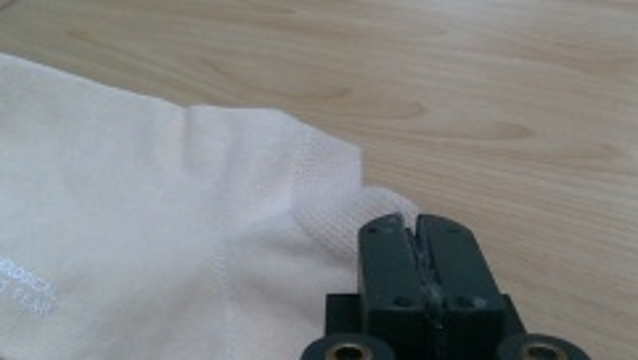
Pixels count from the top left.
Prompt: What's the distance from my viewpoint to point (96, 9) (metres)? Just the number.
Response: 0.417

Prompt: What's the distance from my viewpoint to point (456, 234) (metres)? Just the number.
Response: 0.102

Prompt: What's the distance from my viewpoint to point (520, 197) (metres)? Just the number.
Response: 0.217

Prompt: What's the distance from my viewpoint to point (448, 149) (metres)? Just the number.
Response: 0.244

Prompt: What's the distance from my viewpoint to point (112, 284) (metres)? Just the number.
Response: 0.155

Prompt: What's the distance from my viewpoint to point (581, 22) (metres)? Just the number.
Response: 0.290

